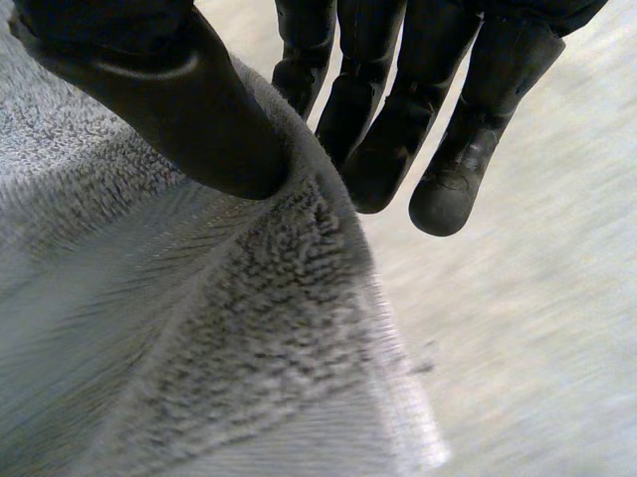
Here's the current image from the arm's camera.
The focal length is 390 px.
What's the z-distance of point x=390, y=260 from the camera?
The camera's distance to point x=390, y=260 comes out to 57.8 cm.
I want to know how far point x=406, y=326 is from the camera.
The camera is separated from point x=406, y=326 by 57.5 cm.
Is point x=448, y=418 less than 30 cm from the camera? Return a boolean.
false
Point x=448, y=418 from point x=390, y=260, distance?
As the crow flies, point x=448, y=418 to point x=390, y=260 is 24.1 cm.
